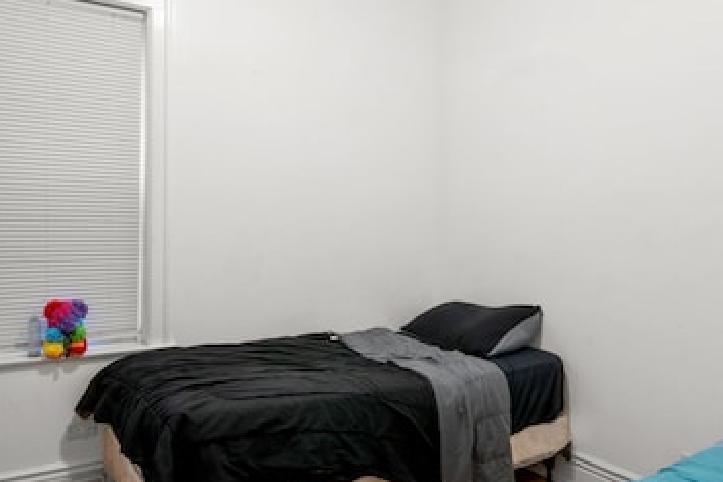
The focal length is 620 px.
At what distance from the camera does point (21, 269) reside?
270cm

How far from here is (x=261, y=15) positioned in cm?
328

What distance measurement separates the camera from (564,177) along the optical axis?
10.2ft

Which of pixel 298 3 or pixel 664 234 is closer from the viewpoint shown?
pixel 664 234

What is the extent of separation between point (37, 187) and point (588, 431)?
2789 mm

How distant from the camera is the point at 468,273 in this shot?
369cm

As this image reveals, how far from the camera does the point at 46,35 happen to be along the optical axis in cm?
277

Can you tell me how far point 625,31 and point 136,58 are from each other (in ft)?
7.38

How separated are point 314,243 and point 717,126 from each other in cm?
197

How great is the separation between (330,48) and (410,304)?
5.13 ft

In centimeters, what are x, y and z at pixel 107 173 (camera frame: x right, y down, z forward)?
(-119, -31, 290)

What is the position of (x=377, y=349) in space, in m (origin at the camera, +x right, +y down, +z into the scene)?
(0.08, 0.53, 2.97)

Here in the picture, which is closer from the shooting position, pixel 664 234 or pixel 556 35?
pixel 664 234

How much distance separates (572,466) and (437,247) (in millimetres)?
1505

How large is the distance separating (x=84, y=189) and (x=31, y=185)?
0.22 meters

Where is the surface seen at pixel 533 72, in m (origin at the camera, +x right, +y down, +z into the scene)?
(0.89, -0.87, 3.29)

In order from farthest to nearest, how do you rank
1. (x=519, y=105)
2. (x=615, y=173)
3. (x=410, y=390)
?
(x=519, y=105), (x=615, y=173), (x=410, y=390)

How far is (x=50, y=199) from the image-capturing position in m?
2.76

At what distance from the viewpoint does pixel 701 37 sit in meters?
2.55

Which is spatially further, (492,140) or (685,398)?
(492,140)

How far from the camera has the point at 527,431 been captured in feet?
9.27

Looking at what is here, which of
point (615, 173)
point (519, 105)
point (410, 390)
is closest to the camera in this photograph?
point (410, 390)

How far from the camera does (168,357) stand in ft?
8.72
